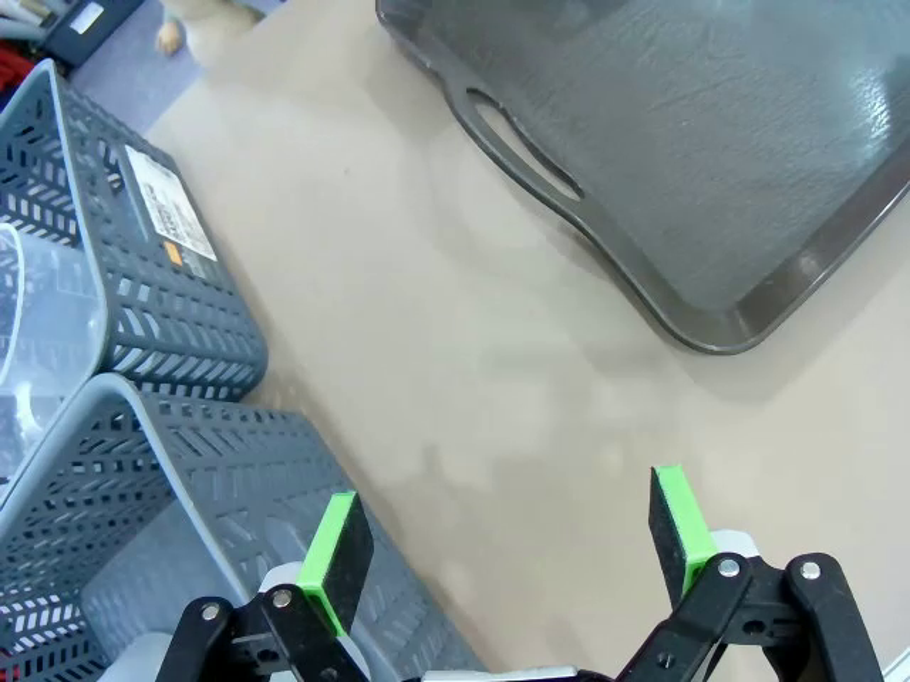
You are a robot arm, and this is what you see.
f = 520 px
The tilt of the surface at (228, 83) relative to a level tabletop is 0 degrees.
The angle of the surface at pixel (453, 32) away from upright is 89 degrees.
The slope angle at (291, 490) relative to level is 85 degrees.
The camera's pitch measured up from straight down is 15 degrees.
